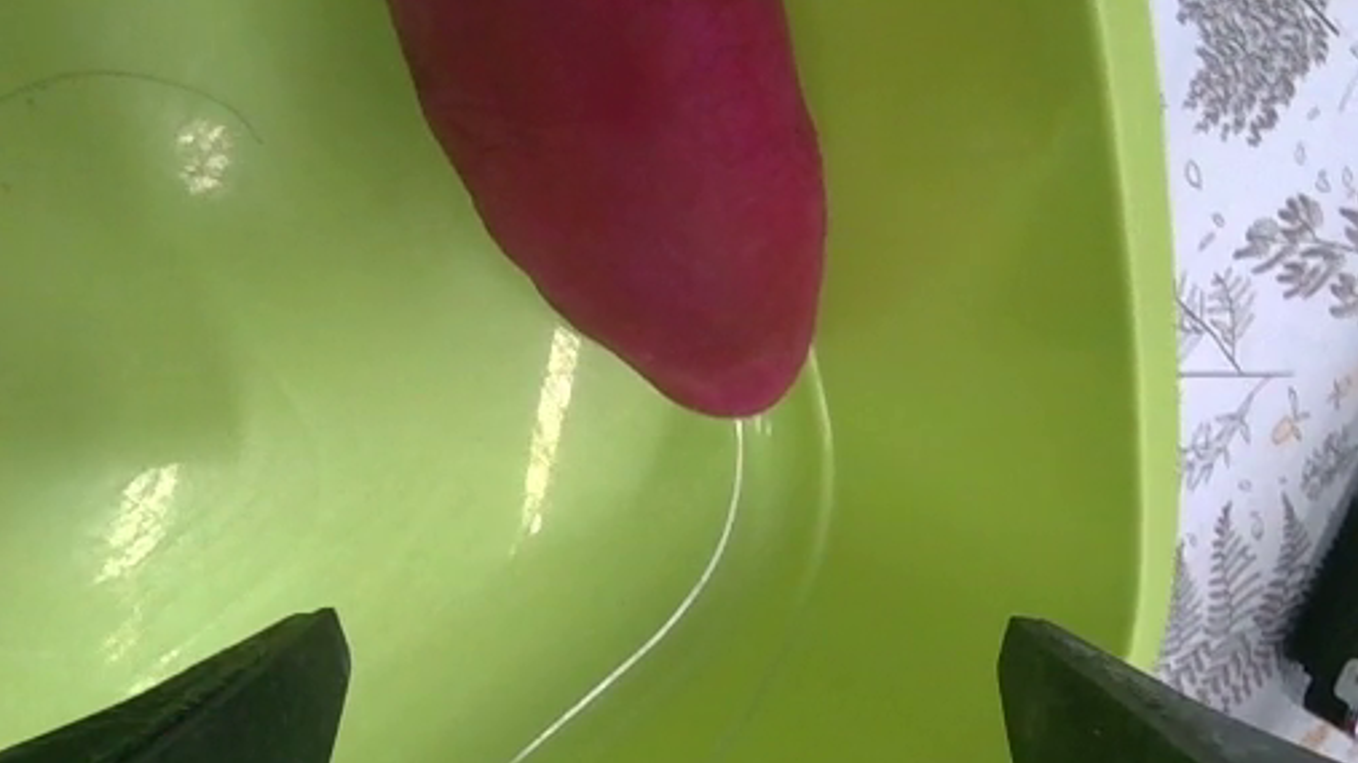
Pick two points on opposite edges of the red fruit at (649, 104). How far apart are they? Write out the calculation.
Actual size ≈ 4.3 cm
Opposite edges: (447, 154), (793, 70)
Apparent size = √((793 − 447)² + (154 − 70)²) = 356 px
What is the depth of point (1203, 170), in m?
0.265
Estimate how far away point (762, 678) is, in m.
0.230
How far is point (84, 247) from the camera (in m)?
0.151
